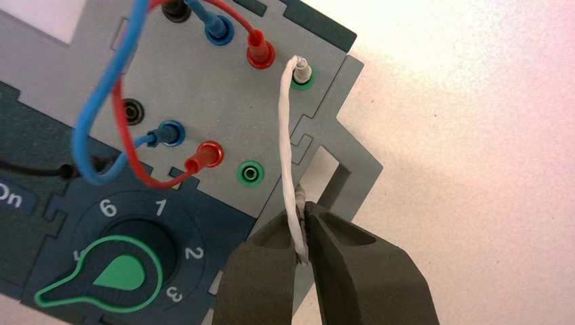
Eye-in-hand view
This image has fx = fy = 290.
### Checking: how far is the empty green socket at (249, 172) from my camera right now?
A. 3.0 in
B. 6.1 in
B

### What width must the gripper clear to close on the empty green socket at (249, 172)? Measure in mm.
14 mm.

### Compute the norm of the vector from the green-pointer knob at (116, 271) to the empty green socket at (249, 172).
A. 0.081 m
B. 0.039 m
A

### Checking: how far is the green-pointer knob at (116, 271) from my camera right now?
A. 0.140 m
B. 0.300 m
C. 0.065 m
A

